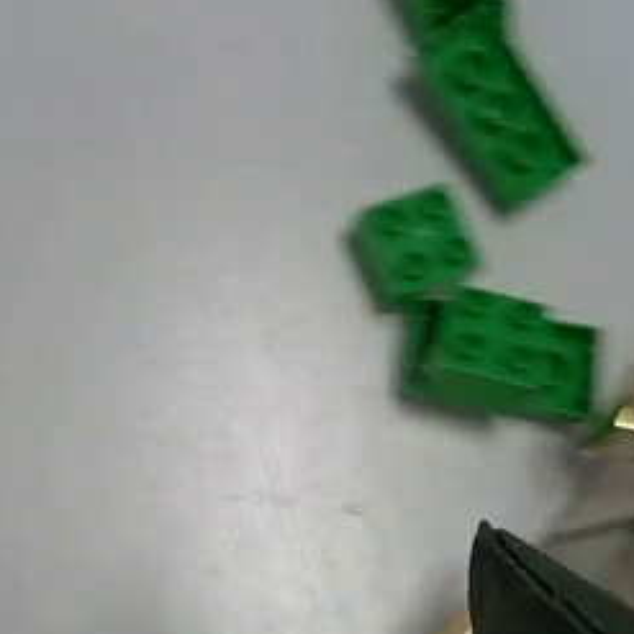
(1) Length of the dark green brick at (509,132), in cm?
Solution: approx. 6.3 cm
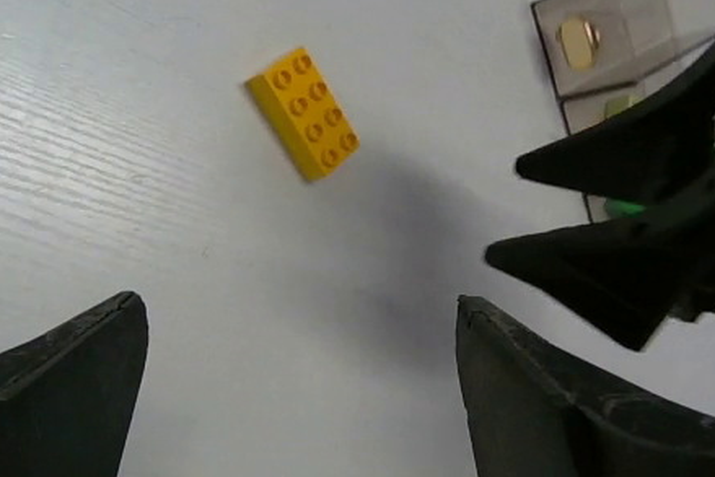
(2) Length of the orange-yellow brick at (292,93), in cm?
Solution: approx. 6.3 cm
